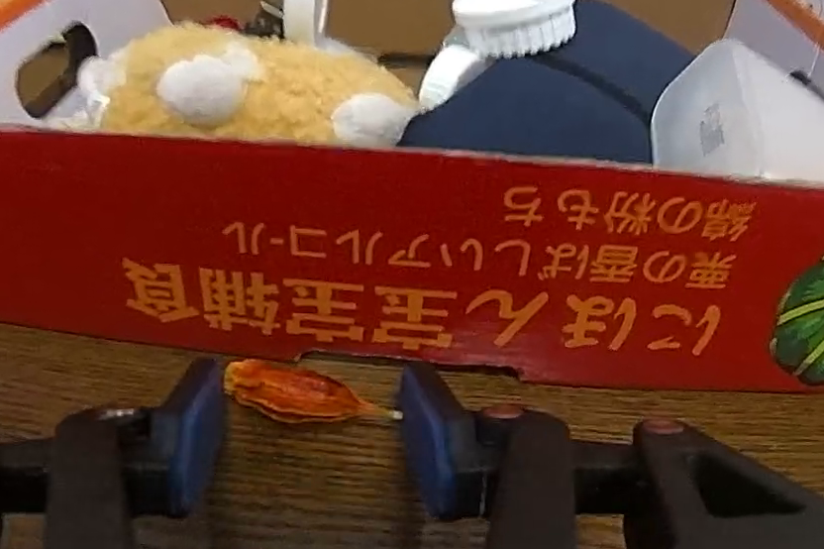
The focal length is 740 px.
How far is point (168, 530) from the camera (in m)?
0.15
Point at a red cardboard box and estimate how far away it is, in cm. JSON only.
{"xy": [411, 273], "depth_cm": 16.8}
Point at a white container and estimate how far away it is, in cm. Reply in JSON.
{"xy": [748, 121], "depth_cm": 15.8}
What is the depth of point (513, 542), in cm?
6.5
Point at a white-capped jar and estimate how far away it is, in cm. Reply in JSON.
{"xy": [512, 14], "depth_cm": 21.3}
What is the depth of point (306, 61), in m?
0.21
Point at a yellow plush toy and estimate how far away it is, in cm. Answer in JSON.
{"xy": [233, 87], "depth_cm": 19.5}
